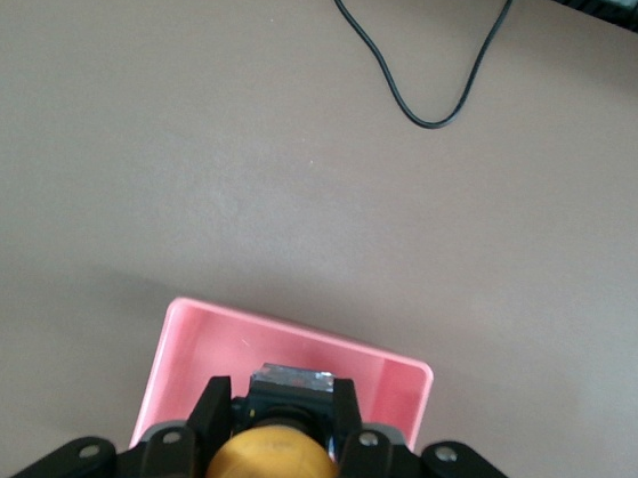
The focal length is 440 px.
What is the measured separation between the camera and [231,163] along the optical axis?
0.302 metres

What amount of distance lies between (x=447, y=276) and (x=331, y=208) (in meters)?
0.095

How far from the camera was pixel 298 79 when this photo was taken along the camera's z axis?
1.010 feet

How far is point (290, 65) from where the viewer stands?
0.308 metres

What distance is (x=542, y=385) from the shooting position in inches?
12.32

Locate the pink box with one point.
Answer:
(288,357)

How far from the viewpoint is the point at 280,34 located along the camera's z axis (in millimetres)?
308

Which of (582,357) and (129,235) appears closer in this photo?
(129,235)

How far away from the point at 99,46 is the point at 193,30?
0.064 meters

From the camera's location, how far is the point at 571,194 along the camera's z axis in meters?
0.319

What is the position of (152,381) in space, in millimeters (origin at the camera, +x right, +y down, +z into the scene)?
(-85, 73, 222)

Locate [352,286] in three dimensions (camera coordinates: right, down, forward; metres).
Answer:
(0.023, 0.033, 0.305)

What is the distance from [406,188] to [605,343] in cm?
18.3

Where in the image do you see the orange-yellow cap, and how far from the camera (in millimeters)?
(266, 474), 116 millimeters

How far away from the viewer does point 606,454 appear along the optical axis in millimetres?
314

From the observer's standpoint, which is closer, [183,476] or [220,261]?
[183,476]

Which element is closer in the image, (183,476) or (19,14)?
(183,476)

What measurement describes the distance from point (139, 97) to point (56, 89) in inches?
2.20

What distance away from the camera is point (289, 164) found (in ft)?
1.001
